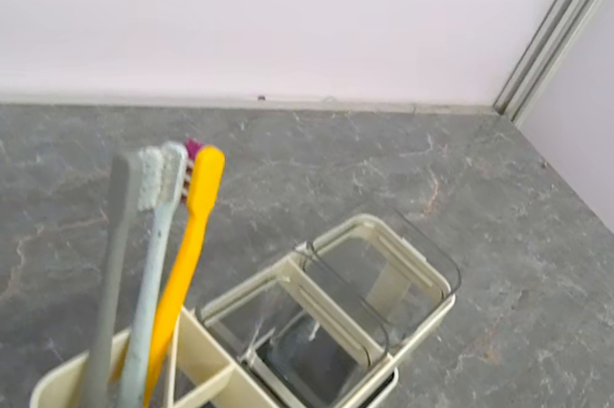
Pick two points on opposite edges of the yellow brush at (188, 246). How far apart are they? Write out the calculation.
Physical span ≈ 8.8 cm
Edges: (163, 362), (210, 146)
Span in pixels = √((210 − 163)² + (362 − 146)²) = 221 px
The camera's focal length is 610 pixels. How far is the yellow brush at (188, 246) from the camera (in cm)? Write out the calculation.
Distance from the camera = focal length × physical span ÷ span in pixels = 610 × 8.8 ÷ 221 = 24.3 cm
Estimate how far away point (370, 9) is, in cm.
63.7
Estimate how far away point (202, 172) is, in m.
0.223
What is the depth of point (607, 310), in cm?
61.0
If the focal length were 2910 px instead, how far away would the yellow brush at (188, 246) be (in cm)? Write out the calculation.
Distance from the camera = focal length × physical span ÷ span in pixels = 2910 × 8.8 ÷ 221 = 115.9 cm
